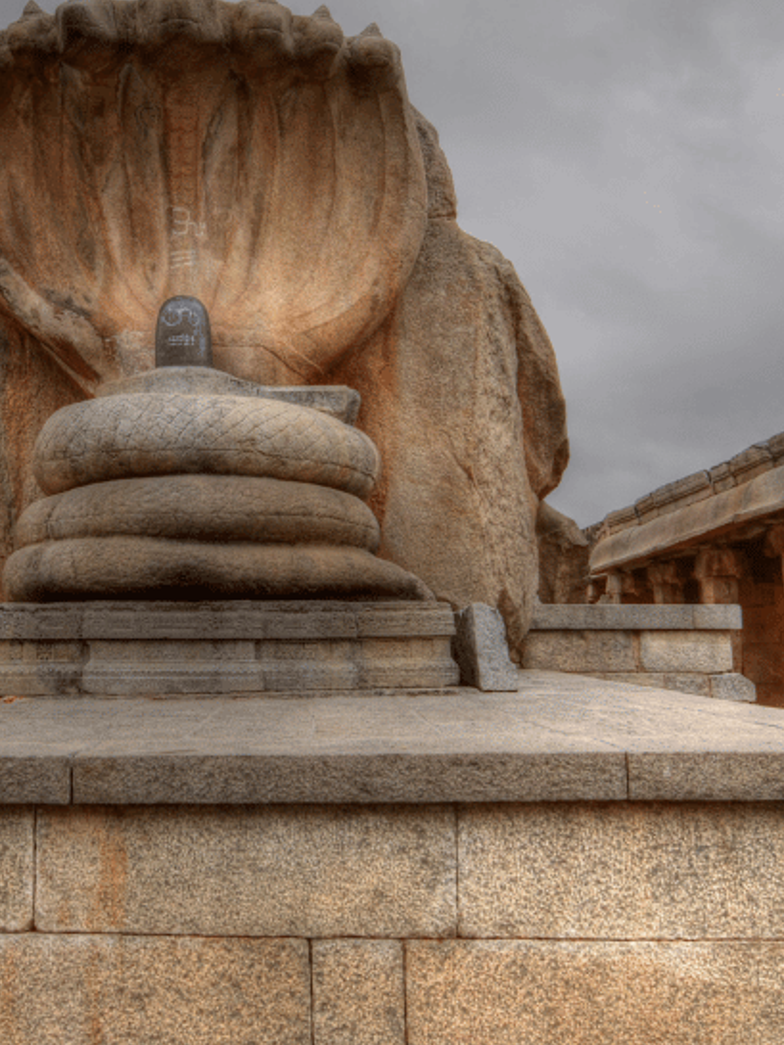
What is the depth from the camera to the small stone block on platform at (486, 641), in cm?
440.6
